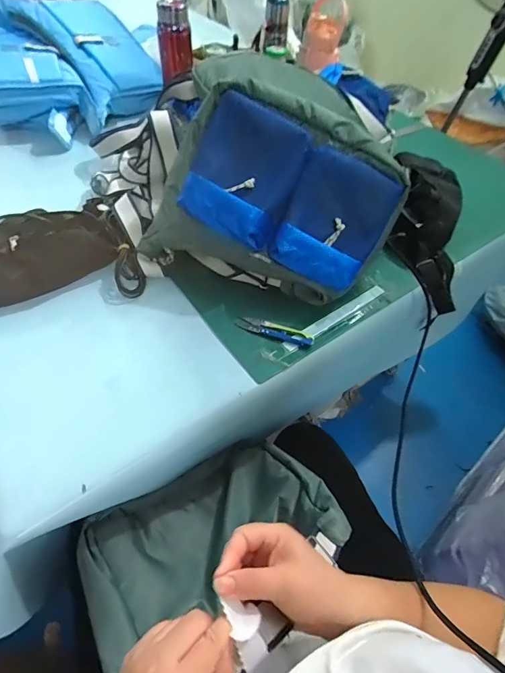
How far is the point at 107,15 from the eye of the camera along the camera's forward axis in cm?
101.7

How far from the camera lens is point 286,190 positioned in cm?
54.2

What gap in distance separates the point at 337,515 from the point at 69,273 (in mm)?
520

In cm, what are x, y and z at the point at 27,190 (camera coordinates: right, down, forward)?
(-48.3, -31.4, 80.2)

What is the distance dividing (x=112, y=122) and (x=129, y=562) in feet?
3.071

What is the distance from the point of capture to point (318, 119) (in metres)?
0.540

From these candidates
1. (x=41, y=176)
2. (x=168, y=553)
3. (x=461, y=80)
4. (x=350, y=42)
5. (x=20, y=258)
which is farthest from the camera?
(x=350, y=42)

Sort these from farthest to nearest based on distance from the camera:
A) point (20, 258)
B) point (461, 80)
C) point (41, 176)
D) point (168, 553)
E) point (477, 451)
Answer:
point (461, 80), point (477, 451), point (41, 176), point (20, 258), point (168, 553)

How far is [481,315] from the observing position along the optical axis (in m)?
1.579

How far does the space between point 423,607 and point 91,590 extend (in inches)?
14.08

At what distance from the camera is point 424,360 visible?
4.596 ft

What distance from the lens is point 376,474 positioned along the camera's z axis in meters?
1.147

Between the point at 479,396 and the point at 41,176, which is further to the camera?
the point at 479,396

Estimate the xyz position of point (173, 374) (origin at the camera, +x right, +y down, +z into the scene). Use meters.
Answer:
(-0.115, 0.056, 0.542)

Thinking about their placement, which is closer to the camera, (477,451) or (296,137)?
(296,137)

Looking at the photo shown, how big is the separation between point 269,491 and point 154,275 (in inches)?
15.04

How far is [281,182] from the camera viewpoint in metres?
0.538

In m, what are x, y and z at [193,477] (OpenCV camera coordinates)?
(-0.099, 0.235, 0.624)

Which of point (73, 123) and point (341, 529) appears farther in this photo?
point (73, 123)

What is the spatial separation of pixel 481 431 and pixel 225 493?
1091mm

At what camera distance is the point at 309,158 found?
0.532 m

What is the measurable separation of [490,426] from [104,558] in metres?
1.298

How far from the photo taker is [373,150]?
0.553 meters
